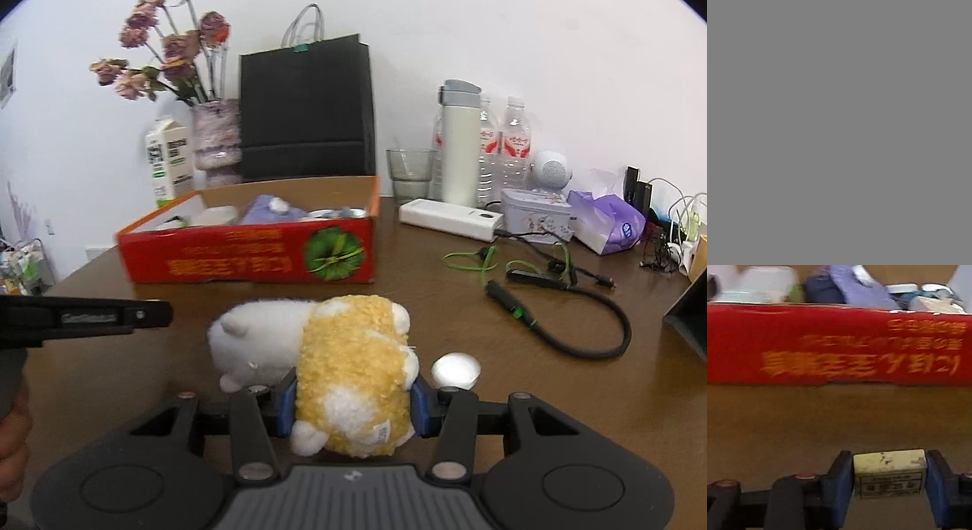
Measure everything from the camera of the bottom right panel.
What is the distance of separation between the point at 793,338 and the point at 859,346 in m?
0.05

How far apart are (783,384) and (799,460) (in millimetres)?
80

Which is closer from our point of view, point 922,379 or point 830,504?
point 830,504

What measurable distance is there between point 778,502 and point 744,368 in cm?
20.3

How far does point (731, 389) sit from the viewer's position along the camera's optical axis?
0.939ft

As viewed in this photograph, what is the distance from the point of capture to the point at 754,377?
11.15 inches

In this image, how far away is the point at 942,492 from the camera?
0.332ft

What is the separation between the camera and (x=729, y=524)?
0.08 m

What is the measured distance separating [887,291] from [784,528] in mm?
390

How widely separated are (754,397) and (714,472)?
0.259ft

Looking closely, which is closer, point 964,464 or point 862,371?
point 964,464

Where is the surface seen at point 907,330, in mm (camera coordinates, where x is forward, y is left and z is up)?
(260, -49, 49)

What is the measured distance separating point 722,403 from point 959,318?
189mm

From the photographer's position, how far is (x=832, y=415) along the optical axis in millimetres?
267

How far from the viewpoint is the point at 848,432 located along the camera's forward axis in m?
0.25

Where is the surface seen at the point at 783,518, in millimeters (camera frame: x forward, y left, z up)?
(81, 13, -28)

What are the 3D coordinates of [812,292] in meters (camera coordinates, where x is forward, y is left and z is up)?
(0.392, 0.031, 0.114)

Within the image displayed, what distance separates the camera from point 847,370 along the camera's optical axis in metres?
0.28

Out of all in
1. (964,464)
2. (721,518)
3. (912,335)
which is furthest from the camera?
(912,335)

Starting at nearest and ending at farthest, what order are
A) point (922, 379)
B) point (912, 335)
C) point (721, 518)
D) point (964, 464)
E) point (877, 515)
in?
point (721, 518)
point (877, 515)
point (964, 464)
point (912, 335)
point (922, 379)

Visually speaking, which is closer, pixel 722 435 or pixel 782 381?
pixel 722 435

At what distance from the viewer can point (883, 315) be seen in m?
0.25

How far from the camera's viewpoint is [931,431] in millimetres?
256
